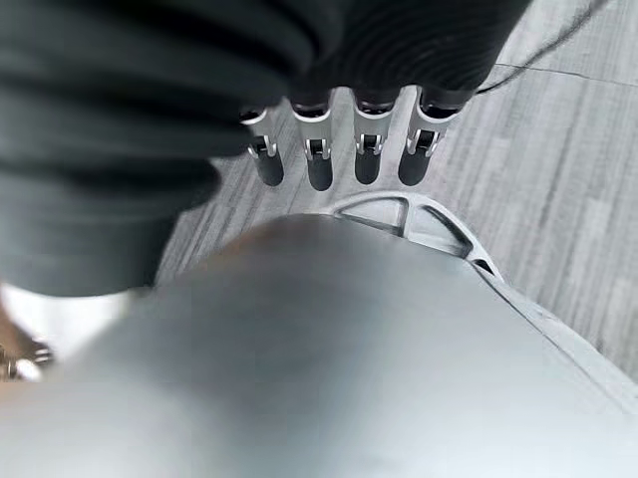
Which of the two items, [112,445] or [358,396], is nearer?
[112,445]

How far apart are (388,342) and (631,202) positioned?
0.765 meters

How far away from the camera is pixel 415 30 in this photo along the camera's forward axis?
0.060 m

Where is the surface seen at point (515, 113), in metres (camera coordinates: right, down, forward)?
(0.448, -0.296, 0.665)

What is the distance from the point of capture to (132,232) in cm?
7.2

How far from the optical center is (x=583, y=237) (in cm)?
58.1

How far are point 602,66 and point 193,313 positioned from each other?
3.129 feet

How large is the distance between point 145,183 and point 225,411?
0.183 ft

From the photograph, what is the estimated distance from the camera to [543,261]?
58.6cm

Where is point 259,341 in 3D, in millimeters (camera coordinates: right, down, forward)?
(-13, 26, 95)

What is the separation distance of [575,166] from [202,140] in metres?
0.793

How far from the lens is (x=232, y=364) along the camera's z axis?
0.087 meters

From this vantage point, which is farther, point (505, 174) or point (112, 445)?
point (505, 174)

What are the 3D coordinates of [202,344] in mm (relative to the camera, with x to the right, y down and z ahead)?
(-29, 26, 91)

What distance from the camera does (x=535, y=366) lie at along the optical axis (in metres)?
0.103

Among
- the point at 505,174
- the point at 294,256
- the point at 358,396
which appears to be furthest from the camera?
the point at 505,174

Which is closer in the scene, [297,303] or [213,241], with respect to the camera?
[297,303]

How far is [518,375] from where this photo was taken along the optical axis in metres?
0.100

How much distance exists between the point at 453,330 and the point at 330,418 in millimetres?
56

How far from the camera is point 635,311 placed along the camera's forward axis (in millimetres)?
535

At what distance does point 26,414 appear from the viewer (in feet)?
0.215

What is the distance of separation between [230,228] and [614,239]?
76.4cm

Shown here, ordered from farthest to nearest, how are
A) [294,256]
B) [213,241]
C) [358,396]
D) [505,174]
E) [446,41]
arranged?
[213,241] > [505,174] > [294,256] > [358,396] > [446,41]
